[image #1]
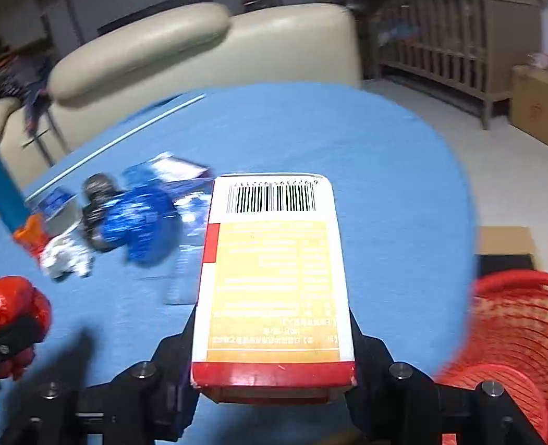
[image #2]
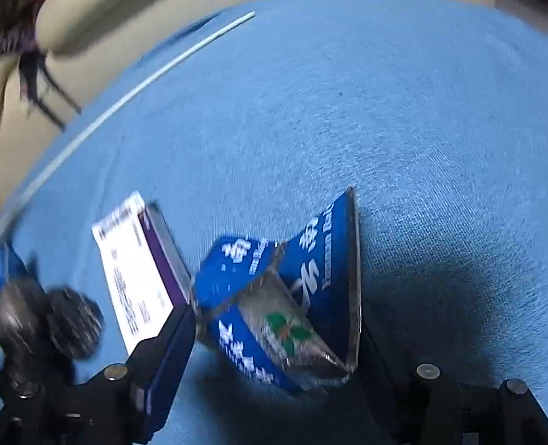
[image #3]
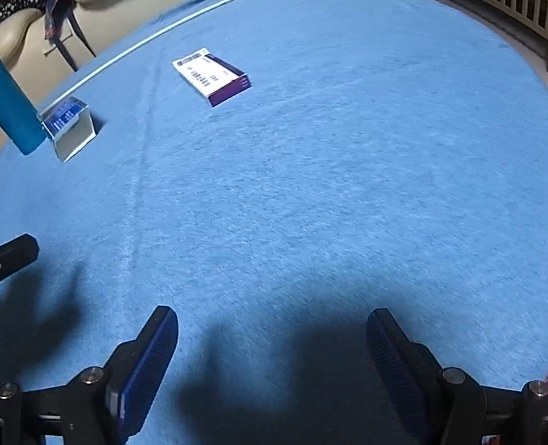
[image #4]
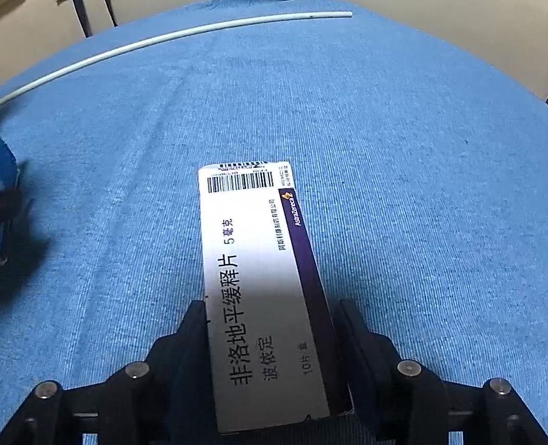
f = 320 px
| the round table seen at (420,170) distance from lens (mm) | 178 |
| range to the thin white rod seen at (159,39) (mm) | 322 |
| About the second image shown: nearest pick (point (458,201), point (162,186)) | point (458,201) |
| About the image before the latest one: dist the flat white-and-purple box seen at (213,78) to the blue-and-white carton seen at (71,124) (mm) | 173 |
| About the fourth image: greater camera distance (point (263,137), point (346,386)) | point (263,137) |
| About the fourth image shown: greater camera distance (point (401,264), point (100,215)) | point (100,215) |
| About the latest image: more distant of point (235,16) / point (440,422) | point (235,16) |
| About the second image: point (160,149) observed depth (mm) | 269 |
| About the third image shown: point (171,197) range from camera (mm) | 228 |
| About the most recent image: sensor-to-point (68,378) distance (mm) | 106 |
